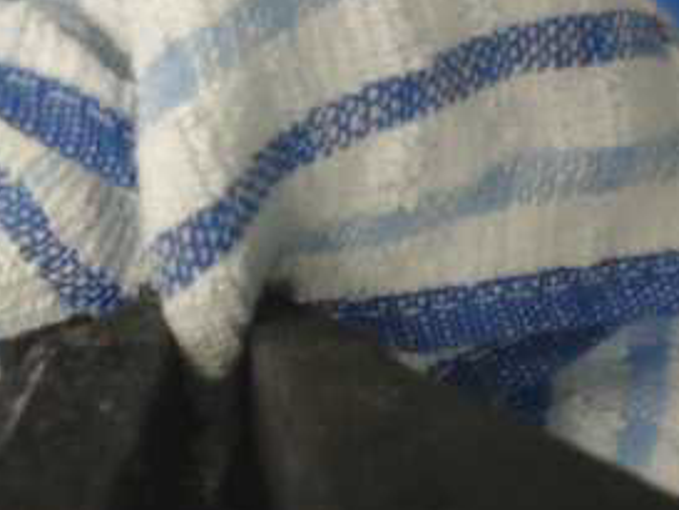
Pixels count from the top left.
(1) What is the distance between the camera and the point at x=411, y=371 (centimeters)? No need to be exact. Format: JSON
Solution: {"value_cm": 12}
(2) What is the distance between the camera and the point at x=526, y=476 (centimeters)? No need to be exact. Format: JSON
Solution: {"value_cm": 9}
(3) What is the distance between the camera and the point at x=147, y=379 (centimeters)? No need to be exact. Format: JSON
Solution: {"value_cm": 12}
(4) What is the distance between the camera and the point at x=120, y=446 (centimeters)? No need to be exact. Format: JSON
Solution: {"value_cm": 10}
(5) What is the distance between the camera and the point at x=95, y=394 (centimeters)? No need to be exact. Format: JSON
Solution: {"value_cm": 11}
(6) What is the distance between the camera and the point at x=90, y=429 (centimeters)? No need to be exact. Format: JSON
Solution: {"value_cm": 11}
